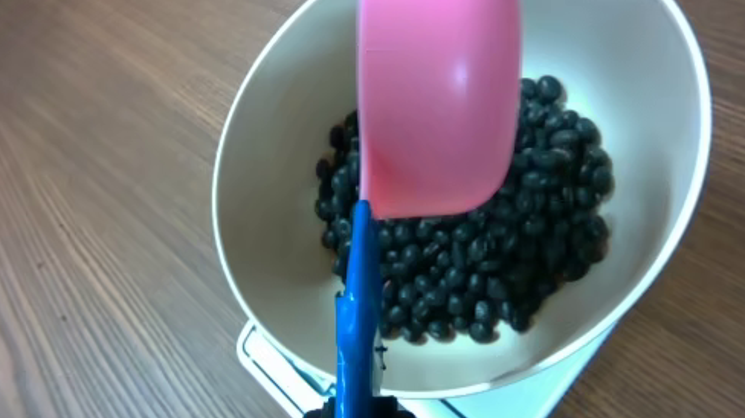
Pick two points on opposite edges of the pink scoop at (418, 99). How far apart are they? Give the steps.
Physical span ≈ 3.7 cm
Endpoints: (359, 99), (518, 99)
Span in pixels = 518 − 359 = 159 px
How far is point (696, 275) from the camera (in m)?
0.208
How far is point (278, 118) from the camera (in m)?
0.217
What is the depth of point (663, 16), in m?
0.140
